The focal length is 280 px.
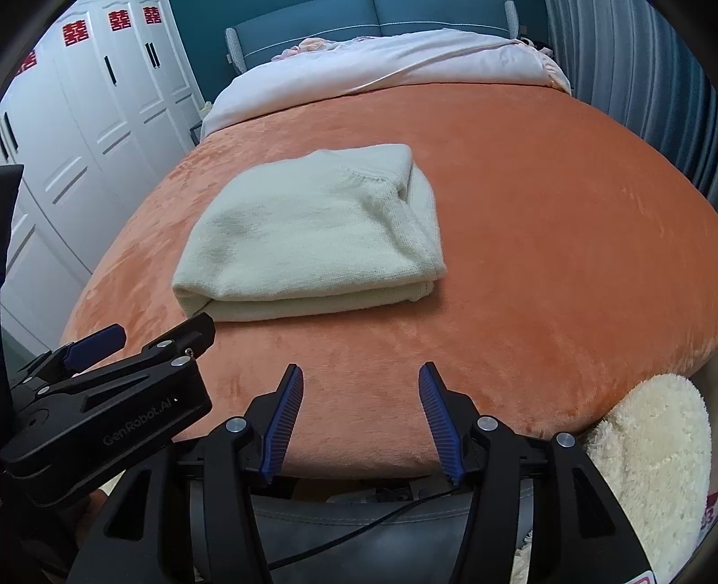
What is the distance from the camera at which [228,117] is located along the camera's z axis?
0.835 meters

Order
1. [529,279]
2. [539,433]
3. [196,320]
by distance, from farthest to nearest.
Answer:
1. [529,279]
2. [539,433]
3. [196,320]

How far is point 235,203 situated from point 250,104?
0.925m

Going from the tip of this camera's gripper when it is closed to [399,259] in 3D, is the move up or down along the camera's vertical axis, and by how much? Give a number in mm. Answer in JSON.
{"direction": "up", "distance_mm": 72}

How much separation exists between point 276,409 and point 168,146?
193.0cm

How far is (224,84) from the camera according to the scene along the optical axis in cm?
137.9

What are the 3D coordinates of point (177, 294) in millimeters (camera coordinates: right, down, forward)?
(-173, -12, 224)

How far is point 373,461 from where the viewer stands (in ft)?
0.581

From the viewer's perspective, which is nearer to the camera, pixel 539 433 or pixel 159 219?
pixel 539 433

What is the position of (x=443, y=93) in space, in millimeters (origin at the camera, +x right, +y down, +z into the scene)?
(274, -702, 698)

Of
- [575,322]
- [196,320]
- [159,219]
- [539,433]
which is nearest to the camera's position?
[196,320]

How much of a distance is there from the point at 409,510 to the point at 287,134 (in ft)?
2.539

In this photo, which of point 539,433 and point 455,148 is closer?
point 539,433

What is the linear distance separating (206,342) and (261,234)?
0.435ft

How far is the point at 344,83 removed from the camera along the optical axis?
0.786 meters

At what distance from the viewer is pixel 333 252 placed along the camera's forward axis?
0.703 ft

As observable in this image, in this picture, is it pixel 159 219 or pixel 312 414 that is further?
pixel 159 219

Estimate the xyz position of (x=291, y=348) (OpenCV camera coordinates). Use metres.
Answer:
(-0.061, 0.037, 0.240)

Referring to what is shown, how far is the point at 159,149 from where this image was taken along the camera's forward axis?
115.5 centimetres

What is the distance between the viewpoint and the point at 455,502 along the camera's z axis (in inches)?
7.04

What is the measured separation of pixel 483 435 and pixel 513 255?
0.243m

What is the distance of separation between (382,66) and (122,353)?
113.8 cm

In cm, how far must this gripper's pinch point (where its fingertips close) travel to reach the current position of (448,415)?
5.4

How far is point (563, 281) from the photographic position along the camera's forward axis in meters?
0.229

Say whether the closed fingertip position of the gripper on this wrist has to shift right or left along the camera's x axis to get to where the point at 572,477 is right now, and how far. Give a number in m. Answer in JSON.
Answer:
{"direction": "right", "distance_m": 0.056}

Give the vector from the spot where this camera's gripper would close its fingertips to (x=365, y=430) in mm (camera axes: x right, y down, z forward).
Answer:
(3, 54, 61)

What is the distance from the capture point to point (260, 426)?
0.078 meters
